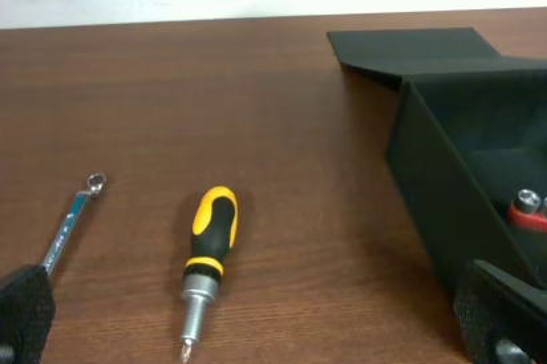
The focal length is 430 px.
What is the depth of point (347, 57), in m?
0.516
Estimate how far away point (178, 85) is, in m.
0.469
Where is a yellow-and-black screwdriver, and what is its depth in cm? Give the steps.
Pixel: (217, 218)
Edges: (185, 270), (221, 277)
Apparent span = sqrt((221 - 185)^2 + (277 - 270)^2) = 37 px
True span: about 2.3 cm
Depth = focal length * true span / apparent span = 430 * 2.3 / 37 = 26.7 cm
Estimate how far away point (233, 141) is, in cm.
39.9
